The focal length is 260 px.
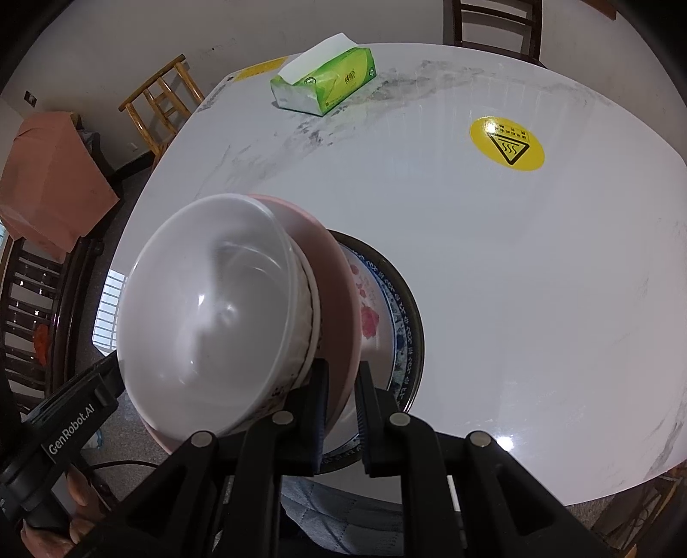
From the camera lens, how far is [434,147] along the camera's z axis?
242 millimetres

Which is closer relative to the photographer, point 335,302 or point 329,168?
point 335,302

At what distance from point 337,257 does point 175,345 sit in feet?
0.366

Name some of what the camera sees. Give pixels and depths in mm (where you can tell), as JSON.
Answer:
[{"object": "round yellow warning sticker", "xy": [507, 144], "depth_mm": 222}, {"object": "white bowl", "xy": [211, 309], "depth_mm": 151}, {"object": "green tissue box", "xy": [326, 82], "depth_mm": 255}, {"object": "plate", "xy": [395, 309]}]

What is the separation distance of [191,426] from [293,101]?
1.277 feet

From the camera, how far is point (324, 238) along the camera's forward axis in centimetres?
12.3

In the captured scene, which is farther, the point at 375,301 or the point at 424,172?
the point at 424,172

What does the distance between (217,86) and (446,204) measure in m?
0.653

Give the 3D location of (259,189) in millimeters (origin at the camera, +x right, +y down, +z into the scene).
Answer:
(-94, -128, 283)

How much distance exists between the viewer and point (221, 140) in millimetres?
346

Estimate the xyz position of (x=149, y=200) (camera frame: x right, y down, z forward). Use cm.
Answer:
(-34.4, -17.6, 36.4)

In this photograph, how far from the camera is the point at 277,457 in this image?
0.063m

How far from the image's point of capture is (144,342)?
123 mm

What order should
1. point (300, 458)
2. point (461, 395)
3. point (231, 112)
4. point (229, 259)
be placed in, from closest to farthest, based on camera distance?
point (300, 458) < point (229, 259) < point (461, 395) < point (231, 112)

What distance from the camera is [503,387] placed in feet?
0.556

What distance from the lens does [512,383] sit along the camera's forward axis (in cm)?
16.8

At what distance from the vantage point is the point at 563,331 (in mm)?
165

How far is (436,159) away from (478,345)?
18.9 cm
